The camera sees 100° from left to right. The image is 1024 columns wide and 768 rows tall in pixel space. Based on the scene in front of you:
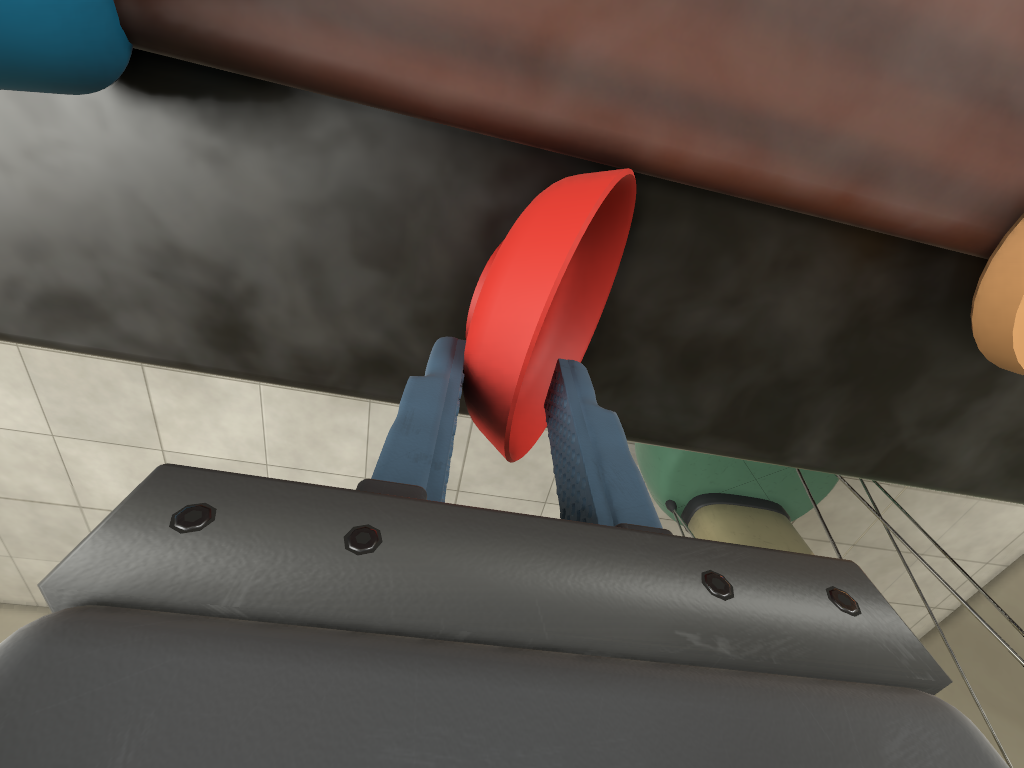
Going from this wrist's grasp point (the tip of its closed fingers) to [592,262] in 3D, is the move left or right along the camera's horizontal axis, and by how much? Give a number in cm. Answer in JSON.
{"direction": "right", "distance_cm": 3.8}

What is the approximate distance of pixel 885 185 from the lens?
0.530 ft

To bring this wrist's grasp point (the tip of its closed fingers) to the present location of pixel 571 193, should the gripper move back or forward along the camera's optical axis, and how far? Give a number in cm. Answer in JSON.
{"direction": "back", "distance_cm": 3.1}

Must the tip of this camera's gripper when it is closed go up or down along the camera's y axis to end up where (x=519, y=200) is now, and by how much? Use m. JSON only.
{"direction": "up", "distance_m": 0.074}

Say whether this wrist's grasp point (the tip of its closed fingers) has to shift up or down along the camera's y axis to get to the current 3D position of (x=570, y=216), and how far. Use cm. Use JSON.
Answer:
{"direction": "up", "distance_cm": 4.0}

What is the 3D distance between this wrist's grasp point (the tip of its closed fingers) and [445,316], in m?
0.07

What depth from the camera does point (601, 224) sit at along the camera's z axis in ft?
0.58

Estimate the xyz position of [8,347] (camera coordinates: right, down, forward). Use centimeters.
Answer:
(-131.2, -9.5, 113.1)

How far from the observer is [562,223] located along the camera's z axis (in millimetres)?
114

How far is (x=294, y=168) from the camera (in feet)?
0.58

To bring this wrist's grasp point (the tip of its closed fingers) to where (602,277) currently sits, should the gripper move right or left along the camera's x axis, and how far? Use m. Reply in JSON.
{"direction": "right", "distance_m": 0.043}

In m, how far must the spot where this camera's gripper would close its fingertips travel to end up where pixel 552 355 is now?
0.06

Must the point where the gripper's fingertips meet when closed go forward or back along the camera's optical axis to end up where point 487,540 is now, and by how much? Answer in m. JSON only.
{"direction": "back", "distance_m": 0.092}

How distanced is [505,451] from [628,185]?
100 millimetres

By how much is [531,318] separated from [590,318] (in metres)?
0.10

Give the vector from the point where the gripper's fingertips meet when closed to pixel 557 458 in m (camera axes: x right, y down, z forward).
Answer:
(0.015, 0.025, -0.029)

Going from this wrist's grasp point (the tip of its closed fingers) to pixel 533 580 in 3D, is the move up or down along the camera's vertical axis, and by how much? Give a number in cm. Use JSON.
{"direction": "down", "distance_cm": 2.9}

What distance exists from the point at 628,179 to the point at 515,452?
0.10 metres

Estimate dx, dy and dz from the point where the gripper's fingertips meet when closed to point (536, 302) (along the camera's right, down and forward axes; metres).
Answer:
(0.008, -0.017, -0.042)

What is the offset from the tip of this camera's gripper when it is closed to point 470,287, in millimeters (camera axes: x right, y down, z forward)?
(-18, -42, 51)
